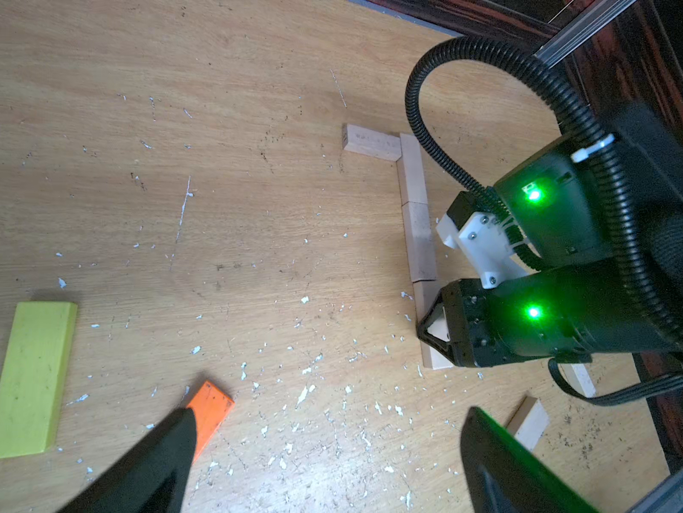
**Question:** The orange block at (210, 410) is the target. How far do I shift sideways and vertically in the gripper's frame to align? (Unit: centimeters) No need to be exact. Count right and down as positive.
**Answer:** [-9, 11]

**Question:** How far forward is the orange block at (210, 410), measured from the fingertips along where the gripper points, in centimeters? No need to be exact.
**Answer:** 9

